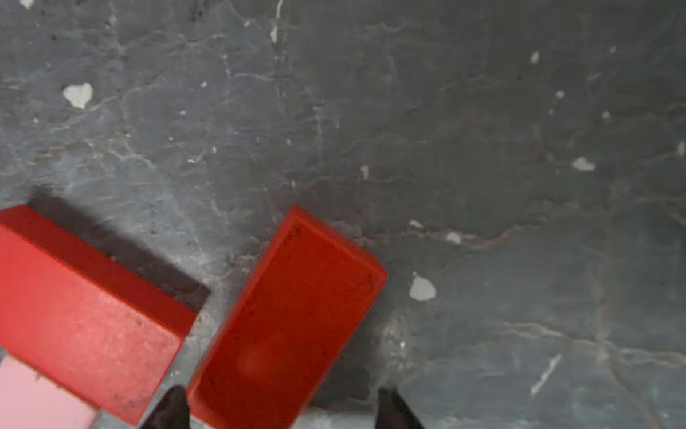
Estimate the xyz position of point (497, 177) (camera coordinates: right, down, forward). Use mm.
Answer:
(43, -10, 118)

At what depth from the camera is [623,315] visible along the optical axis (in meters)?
0.130

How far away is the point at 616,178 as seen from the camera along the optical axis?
122mm

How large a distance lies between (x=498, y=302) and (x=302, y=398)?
0.063m

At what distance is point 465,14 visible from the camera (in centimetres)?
10.8

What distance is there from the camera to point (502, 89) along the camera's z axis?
4.46 inches

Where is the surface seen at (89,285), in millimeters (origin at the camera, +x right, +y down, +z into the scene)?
(-68, 18, 95)

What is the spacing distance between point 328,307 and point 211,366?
0.035 metres

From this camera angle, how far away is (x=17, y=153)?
9.9 cm

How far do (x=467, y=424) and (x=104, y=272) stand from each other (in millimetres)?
117

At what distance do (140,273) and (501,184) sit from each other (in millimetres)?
109

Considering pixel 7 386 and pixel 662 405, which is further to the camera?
pixel 662 405

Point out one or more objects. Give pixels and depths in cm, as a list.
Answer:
- flat red block [288,330]: 10.3 cm

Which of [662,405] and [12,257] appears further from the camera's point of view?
[662,405]

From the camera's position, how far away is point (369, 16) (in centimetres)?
10.6

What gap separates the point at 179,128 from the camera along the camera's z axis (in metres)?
0.104

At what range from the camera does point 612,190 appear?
122mm
